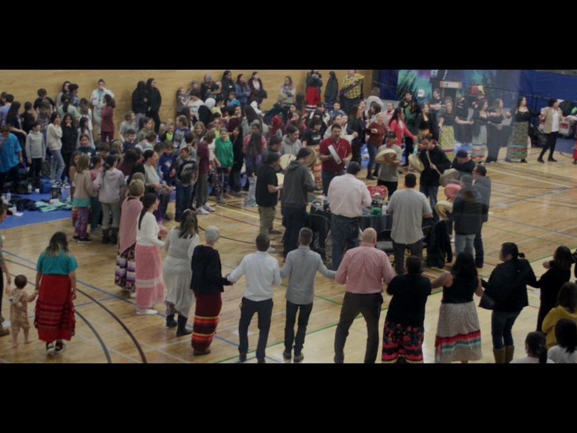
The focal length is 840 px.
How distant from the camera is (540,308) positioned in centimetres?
840

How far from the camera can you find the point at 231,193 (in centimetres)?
1550

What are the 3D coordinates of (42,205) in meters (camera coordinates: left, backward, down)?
(4.16, -14.20, -0.19)

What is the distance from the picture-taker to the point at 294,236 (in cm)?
1115

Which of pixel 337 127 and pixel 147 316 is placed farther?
pixel 337 127

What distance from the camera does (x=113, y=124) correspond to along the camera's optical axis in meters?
17.8

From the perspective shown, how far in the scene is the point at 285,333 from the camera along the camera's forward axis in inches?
330

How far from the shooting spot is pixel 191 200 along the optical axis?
1345 cm

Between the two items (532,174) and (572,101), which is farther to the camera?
(572,101)

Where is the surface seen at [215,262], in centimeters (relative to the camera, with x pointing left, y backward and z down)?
(72, -829, 45)

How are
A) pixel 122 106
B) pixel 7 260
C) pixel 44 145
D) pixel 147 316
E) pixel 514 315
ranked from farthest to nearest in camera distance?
pixel 122 106 > pixel 44 145 > pixel 7 260 > pixel 147 316 > pixel 514 315

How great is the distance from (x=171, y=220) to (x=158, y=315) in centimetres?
406

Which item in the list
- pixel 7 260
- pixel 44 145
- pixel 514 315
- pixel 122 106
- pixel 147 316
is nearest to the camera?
pixel 514 315

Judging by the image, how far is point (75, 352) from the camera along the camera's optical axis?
8.78 m

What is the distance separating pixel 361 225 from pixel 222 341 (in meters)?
3.09

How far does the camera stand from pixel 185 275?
8.91m

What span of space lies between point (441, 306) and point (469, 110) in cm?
1090

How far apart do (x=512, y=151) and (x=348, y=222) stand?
32.0ft

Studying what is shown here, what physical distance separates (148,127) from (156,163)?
2.26 meters

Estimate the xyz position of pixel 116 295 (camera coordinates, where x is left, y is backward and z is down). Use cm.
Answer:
(212, -1034, 98)

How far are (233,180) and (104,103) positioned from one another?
4480mm

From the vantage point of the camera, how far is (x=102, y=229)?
1238 cm

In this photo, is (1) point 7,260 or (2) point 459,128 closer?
(1) point 7,260
